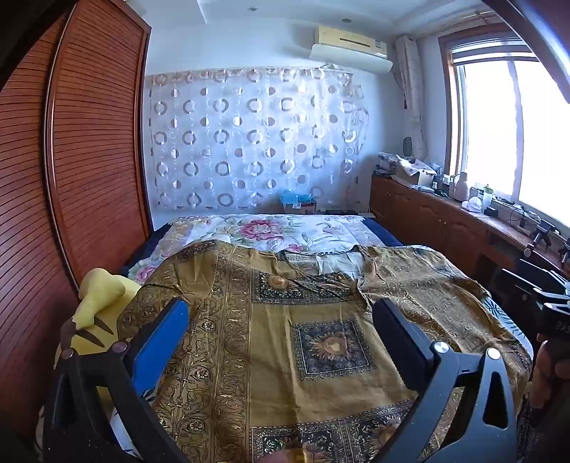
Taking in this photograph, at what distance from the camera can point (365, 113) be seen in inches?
69.00

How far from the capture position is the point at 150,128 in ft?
5.431

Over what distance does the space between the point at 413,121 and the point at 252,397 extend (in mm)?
2340

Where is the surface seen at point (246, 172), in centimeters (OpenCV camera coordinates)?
(-29.6, -60.8, 190.2)

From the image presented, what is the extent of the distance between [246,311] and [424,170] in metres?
1.765

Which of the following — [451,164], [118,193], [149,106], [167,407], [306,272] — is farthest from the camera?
[149,106]

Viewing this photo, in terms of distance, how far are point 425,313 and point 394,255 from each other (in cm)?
19.8

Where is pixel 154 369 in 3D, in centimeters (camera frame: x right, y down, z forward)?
(-5.1, 5.3, 6.8)

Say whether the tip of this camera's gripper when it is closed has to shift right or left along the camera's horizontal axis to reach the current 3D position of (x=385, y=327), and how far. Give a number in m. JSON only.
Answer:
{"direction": "right", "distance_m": 0.051}

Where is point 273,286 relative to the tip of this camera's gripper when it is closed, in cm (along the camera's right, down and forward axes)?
(-0.9, 4.1, 22.3)

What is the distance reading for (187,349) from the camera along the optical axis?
0.237 meters

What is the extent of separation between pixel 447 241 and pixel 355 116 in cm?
137.8

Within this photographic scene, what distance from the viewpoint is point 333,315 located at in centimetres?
30.3

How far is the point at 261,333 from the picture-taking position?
0.272 meters

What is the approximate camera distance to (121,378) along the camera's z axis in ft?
0.156

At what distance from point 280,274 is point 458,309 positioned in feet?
1.086

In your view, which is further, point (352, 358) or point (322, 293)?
point (322, 293)

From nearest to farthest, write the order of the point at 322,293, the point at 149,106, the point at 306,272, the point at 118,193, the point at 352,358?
the point at 352,358, the point at 322,293, the point at 306,272, the point at 118,193, the point at 149,106

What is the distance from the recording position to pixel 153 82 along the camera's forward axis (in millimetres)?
1476

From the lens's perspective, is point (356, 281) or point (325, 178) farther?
point (325, 178)

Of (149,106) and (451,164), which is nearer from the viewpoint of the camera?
(451,164)

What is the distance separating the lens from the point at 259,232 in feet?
3.978

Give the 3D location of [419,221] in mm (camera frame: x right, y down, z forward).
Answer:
(1066, -145, 1434)

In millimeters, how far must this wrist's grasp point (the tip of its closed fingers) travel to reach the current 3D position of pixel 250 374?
147

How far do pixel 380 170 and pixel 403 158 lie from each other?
10.69 inches

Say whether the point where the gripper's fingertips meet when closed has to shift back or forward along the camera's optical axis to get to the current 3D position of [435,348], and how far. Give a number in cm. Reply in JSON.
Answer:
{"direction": "back", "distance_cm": 7.0}

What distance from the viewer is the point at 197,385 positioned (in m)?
0.194
